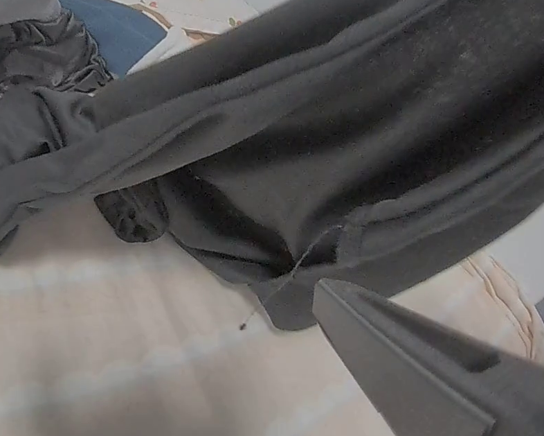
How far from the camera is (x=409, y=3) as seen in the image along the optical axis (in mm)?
113

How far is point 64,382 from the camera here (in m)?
0.186

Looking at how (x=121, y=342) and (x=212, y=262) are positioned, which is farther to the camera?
(x=212, y=262)

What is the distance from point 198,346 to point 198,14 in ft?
2.230

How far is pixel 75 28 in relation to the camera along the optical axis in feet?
1.060

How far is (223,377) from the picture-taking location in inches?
9.79

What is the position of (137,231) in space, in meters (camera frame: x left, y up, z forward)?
(0.105, -0.014, 0.278)

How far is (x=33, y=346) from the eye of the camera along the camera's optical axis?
0.186 metres

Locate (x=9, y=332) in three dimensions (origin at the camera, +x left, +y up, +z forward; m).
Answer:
(0.148, -0.079, 0.180)

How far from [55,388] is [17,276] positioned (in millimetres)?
79

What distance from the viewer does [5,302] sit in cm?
18.9

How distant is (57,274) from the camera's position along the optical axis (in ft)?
0.736

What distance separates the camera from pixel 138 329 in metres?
0.236

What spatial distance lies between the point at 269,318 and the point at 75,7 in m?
0.406

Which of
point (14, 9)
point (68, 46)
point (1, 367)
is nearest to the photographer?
point (1, 367)

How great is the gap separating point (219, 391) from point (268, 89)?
19.8 cm

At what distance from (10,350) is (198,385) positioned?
0.393ft

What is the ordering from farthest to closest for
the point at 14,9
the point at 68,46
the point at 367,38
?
the point at 68,46 > the point at 14,9 > the point at 367,38

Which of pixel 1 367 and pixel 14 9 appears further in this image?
pixel 14 9

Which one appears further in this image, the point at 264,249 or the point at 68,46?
the point at 68,46

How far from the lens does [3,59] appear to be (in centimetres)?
27.1

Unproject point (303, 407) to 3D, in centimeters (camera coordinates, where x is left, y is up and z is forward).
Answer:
(-2.9, -13.6, 26.6)

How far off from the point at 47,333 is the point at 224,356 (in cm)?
12.2
